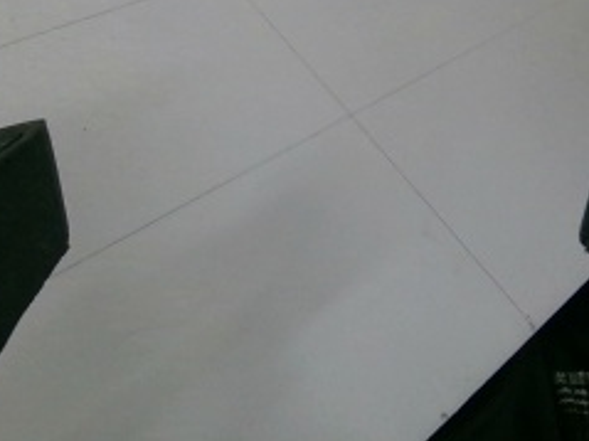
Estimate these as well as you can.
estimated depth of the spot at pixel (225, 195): 19.3 centimeters
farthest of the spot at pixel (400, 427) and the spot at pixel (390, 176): the spot at pixel (390, 176)
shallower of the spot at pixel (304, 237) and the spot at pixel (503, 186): the spot at pixel (304, 237)
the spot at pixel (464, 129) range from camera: 23.2 centimeters
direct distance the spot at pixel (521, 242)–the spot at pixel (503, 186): 2.6 centimeters
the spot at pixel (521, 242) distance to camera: 21.3 centimeters
